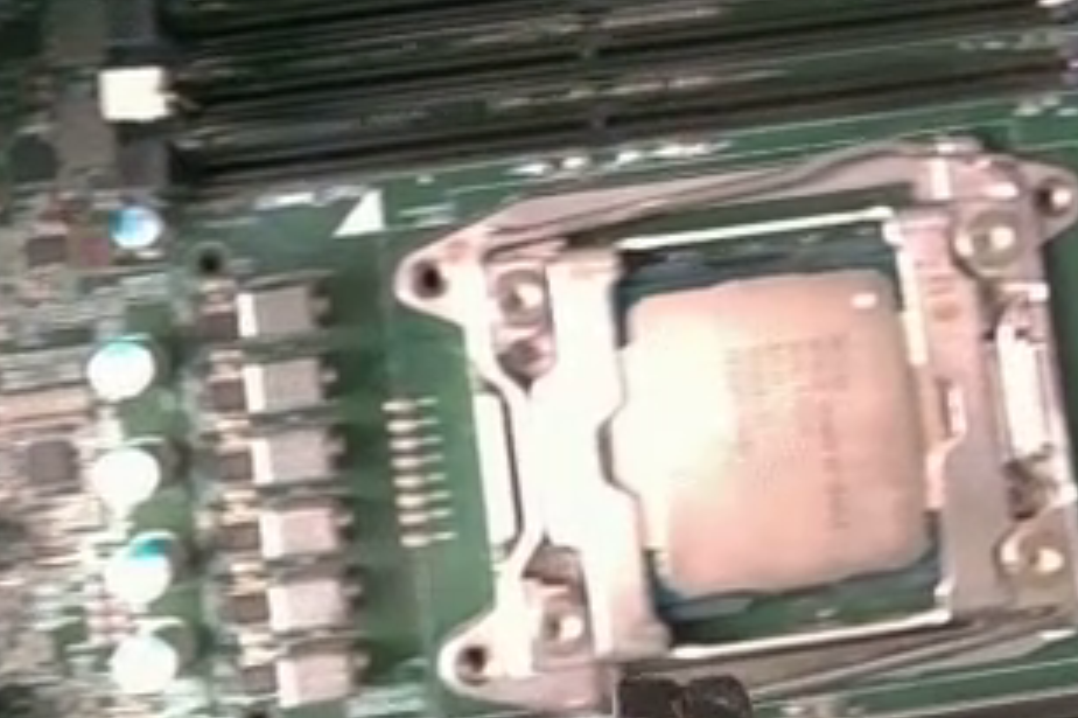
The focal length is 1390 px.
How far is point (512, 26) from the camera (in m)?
0.208
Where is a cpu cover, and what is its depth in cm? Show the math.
Pixel: (1013, 383)
Opposite edges: (479, 465), (1058, 381)
Size in pixels = √((1058 − 479)² + (465 − 381)²) = 585 px
Real size ≈ 8.5 cm
Distance = focal length × real size ÷ size in pixels = 1390 × 8.5 ÷ 585 = 20.2 cm
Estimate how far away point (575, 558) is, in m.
0.197
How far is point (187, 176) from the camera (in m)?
0.196
